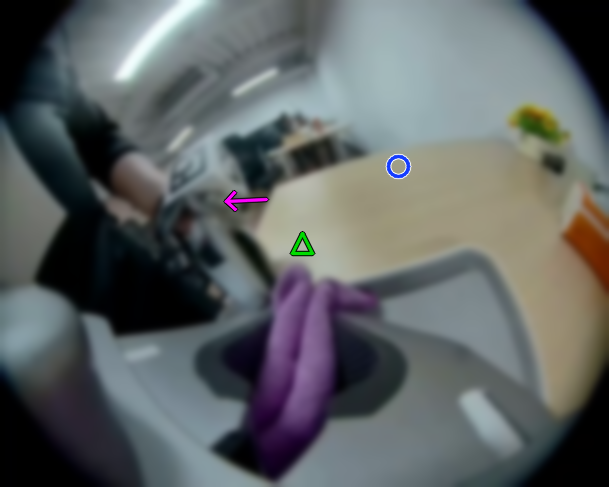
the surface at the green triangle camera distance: 21.2 centimetres.
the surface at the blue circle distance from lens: 26.3 centimetres.
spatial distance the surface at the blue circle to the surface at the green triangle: 27.6 centimetres.
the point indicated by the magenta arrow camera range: 14.8 centimetres.
